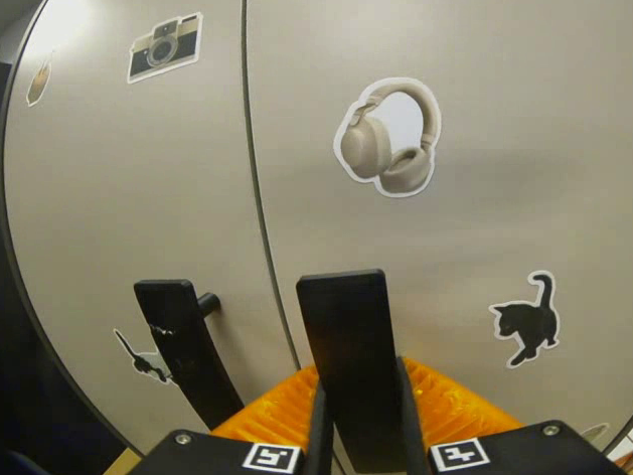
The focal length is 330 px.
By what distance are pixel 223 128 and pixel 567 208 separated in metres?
0.164

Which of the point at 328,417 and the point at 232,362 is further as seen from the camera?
the point at 232,362

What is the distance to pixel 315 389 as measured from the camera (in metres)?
0.119

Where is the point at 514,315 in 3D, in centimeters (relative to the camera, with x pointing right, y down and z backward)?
(9.2, 4.4, -12.8)

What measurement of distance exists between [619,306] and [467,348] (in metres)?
0.096

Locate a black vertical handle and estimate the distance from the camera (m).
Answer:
(343, 326), 0.111 m

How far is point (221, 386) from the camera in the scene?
4.74 inches

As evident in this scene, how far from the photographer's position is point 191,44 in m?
0.130

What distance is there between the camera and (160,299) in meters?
0.115

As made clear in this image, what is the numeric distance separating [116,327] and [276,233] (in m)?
0.138

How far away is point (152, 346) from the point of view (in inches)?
6.73

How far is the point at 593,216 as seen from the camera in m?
0.111

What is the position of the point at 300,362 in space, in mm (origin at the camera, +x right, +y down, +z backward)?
(-10, 72, -153)

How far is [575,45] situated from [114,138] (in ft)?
0.828

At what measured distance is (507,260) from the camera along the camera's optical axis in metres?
0.124

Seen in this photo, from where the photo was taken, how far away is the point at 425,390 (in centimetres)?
10.7

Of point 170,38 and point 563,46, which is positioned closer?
point 563,46

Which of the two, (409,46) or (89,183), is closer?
(409,46)
